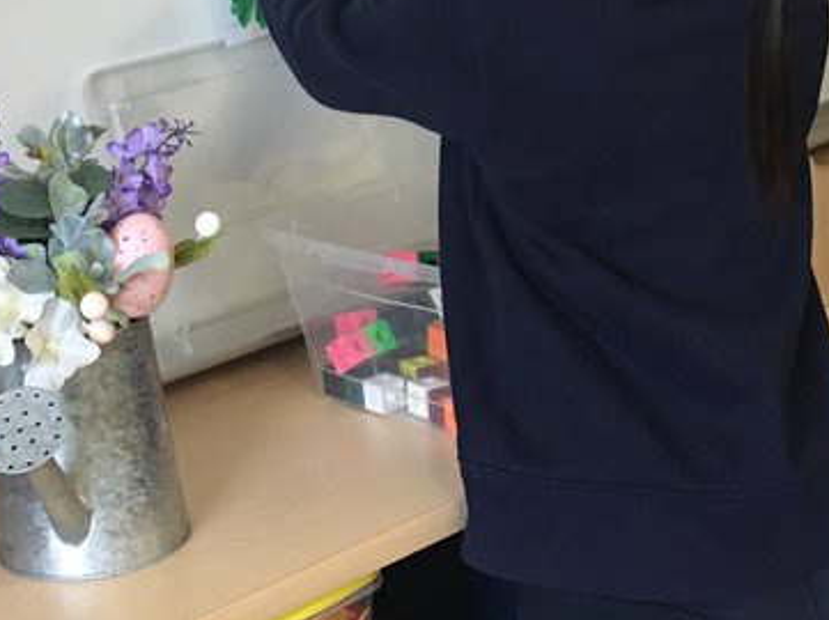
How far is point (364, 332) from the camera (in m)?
1.406
